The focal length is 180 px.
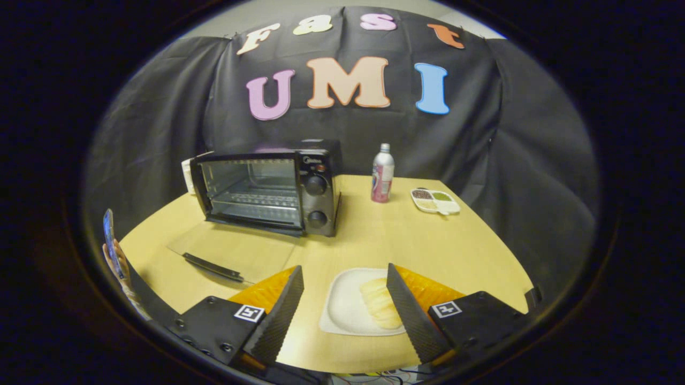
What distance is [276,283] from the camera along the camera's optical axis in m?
0.105

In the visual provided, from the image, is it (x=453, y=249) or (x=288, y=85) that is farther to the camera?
(x=288, y=85)

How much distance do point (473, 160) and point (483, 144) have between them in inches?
4.86

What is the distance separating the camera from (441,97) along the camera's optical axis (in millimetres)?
564

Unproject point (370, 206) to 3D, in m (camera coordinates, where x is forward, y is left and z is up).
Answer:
(0.513, -0.069, -0.023)

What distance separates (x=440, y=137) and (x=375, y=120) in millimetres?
313

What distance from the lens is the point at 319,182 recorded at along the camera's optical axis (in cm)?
29.4

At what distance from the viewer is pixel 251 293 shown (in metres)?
0.086

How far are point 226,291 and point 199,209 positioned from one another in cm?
39.8

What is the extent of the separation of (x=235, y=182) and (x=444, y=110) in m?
0.889

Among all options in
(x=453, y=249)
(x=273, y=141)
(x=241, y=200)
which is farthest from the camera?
(x=273, y=141)

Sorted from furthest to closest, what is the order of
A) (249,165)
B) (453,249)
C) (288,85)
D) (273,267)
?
1. (288,85)
2. (249,165)
3. (453,249)
4. (273,267)

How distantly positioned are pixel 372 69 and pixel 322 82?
0.226 m

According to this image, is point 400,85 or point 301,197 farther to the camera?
point 400,85

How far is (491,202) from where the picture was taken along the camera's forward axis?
69.3 cm

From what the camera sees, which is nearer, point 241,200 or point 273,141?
point 241,200

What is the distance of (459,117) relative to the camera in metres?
0.602

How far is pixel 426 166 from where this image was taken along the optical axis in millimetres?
754

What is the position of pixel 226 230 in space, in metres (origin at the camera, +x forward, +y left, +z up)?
(0.362, 0.303, -0.089)

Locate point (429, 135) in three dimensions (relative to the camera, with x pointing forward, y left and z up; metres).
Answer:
(0.676, -0.375, 0.330)

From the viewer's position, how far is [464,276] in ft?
0.824

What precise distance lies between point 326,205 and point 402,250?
19.1 cm

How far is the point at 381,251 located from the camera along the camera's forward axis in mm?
343
